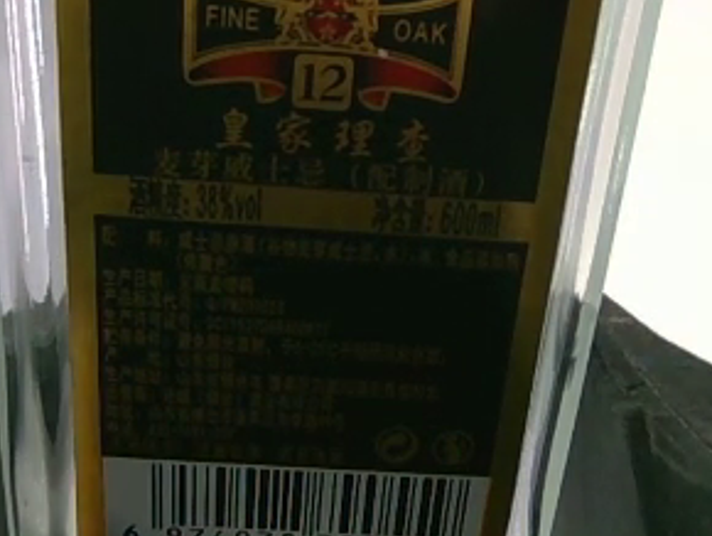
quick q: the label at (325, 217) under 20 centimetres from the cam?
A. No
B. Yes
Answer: B. Yes
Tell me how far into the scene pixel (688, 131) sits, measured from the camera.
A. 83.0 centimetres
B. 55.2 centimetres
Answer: B. 55.2 centimetres
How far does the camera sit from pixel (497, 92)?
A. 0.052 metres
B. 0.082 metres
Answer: B. 0.082 metres
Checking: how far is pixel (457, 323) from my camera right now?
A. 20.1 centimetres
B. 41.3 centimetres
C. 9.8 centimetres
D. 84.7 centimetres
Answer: C. 9.8 centimetres
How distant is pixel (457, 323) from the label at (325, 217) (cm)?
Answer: 1.8 centimetres
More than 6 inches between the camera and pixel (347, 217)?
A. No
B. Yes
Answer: A. No
